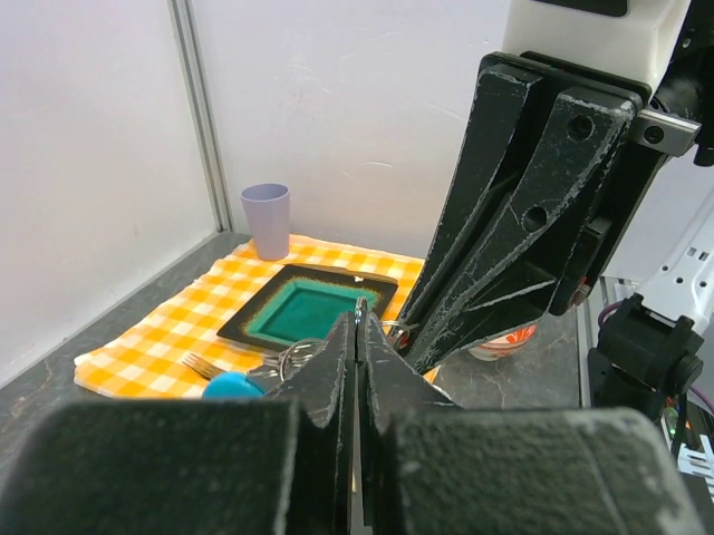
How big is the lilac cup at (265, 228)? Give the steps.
Real size ≈ 14.0 cm
Endpoints: (265, 184), (265, 260)
Size in the image = 260 − 184 = 76 px
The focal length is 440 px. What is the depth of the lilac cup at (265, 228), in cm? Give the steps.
Depth = focal length × real size / size in the image = 440 × 14.0 / 76 = 81.1 cm
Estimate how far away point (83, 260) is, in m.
0.682
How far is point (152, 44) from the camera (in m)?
0.733
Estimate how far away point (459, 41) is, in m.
0.647
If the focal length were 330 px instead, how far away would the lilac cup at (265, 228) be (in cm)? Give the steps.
Depth = focal length × real size / size in the image = 330 × 14.0 / 76 = 60.8 cm
